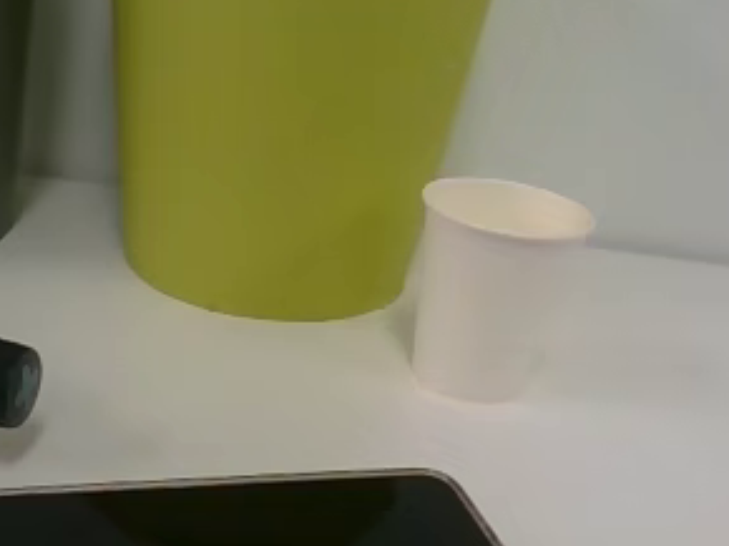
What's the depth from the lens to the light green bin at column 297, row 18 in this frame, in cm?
The light green bin at column 297, row 18 lies at roughly 40.4 centimeters from the camera.
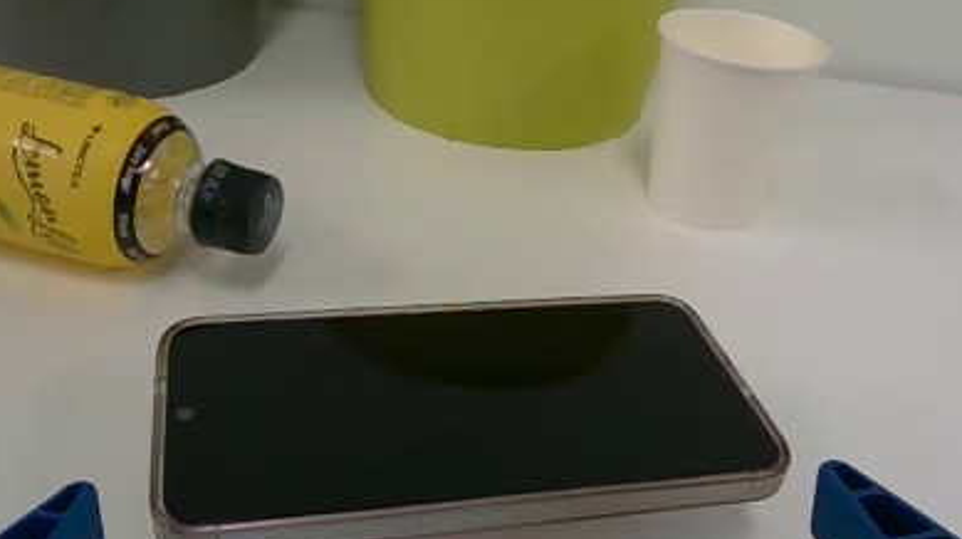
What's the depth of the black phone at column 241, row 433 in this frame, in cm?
The black phone at column 241, row 433 lies at roughly 24.3 centimeters from the camera.
